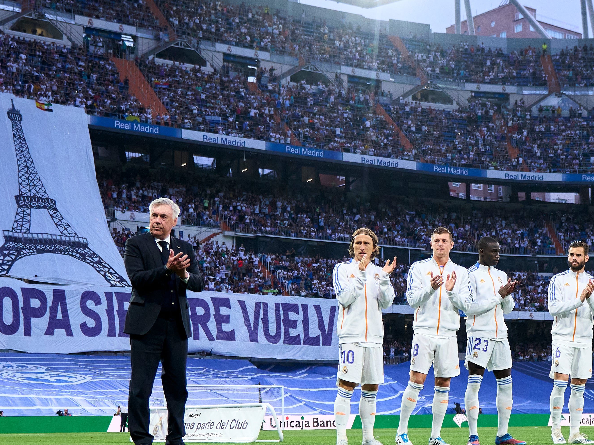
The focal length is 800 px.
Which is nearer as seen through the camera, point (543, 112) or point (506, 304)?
point (506, 304)

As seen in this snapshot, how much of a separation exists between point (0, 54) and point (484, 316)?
113 feet

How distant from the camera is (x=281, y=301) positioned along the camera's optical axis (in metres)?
35.5

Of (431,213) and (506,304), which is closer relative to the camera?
(506,304)

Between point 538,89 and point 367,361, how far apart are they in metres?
48.9

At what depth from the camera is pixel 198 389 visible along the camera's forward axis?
23.4 meters

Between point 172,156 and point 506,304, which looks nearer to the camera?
point 506,304

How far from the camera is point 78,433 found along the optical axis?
77.6 ft

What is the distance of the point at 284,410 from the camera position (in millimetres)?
30465

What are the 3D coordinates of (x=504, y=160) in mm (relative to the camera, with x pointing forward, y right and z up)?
(49208, 12864, 3815)

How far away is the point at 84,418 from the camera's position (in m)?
24.9

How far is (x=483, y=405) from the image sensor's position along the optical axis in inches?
1371

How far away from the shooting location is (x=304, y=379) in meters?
33.8

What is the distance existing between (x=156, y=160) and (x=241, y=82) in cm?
683

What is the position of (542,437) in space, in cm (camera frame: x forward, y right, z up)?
(1507, 465, -409)

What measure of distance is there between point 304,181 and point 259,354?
16229 millimetres

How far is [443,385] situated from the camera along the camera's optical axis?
384 inches

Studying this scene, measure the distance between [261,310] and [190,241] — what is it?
7.74 metres

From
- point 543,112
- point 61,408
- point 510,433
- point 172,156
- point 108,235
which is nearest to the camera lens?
point 510,433

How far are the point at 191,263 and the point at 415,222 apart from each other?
41.9m

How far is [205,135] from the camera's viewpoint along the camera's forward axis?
4125cm

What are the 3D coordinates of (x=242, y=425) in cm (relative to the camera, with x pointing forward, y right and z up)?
(1482, -100, -374)

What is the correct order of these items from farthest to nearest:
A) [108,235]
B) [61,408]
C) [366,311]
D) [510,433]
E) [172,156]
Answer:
[172,156] > [108,235] > [61,408] > [510,433] > [366,311]
